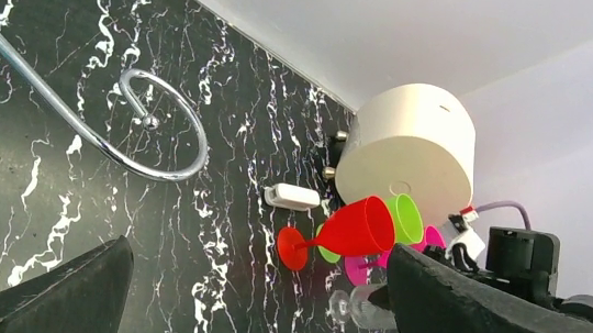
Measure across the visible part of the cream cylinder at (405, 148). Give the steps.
Actual size ≈ 22.4 cm
Edge pixels: (349, 133), (472, 167)
Size in pixels = √((472 − 349)² + (167 − 133)²) = 128 px
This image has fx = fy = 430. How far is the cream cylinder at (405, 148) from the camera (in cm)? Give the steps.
Depth = focal length × actual size ÷ size in pixels = 430 × 22.4 ÷ 128 = 75.2 cm
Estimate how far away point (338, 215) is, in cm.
62.7
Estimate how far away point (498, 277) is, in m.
0.486
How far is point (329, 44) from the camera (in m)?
0.877
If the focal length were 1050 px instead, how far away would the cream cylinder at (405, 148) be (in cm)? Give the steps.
Depth = focal length × actual size ÷ size in pixels = 1050 × 22.4 ÷ 128 = 183.8 cm
